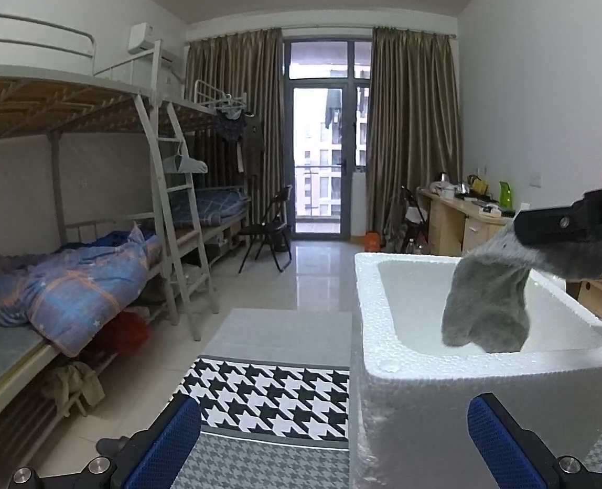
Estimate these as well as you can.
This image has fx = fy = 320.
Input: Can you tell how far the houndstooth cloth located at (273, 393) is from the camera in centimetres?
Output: ~32.7 centimeters.
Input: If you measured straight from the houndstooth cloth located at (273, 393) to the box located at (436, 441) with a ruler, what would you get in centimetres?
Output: ~23.8 centimeters.
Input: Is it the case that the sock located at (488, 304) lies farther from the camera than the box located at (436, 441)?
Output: Yep.
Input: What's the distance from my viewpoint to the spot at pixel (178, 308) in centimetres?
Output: ~216.5 centimeters.
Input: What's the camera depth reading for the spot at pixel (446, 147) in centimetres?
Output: ~340.1 centimeters.
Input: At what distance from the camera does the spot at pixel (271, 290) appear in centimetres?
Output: ~252.4 centimeters.
